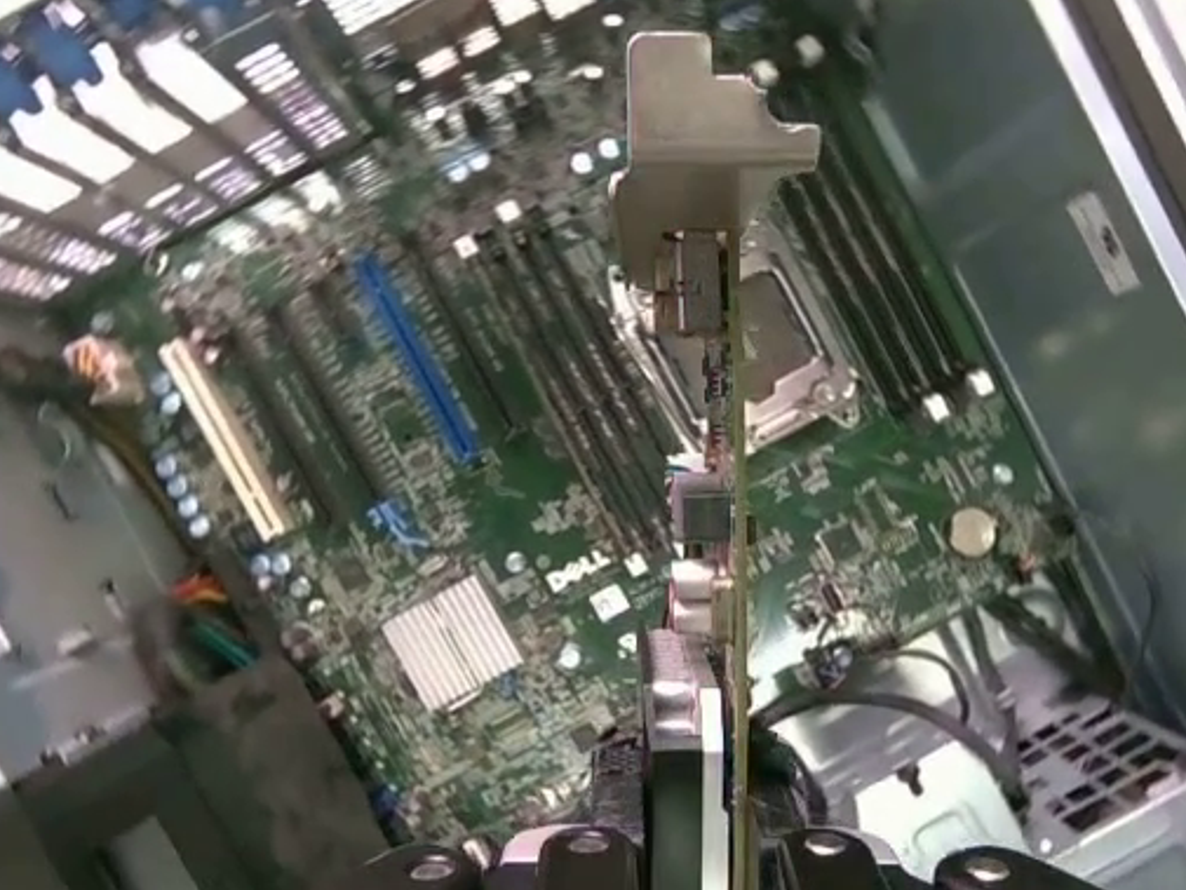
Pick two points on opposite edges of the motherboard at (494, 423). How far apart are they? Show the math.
Physical span: about 31.2 cm
Edges: (227, 563), (910, 208)
Span in pixels = sqrt((910 - 227)^2 + (563 - 208)^2) = 770 px
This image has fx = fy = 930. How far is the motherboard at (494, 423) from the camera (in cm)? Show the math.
Distance from the camera = focal length * physical span / span in pixels = 930 * 31.2 / 770 = 37.7 cm
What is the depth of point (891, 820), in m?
0.306
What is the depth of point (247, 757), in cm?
29.5
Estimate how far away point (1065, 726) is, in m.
0.390
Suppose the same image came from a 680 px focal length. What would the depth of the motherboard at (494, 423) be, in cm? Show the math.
Distance from the camera = focal length * physical span / span in pixels = 680 * 31.2 / 770 = 27.6 cm
